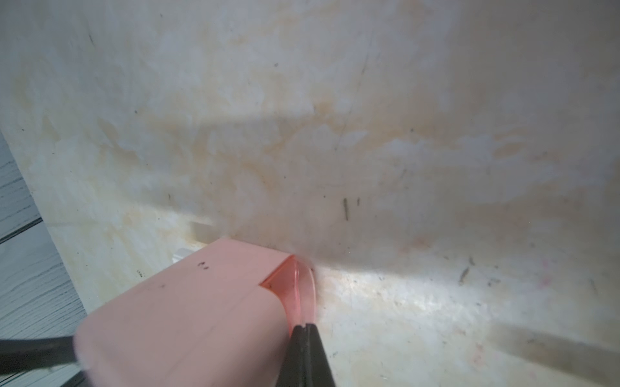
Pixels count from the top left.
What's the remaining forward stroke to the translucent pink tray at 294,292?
2.3 centimetres
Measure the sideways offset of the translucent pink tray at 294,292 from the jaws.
Left: 0.7 centimetres
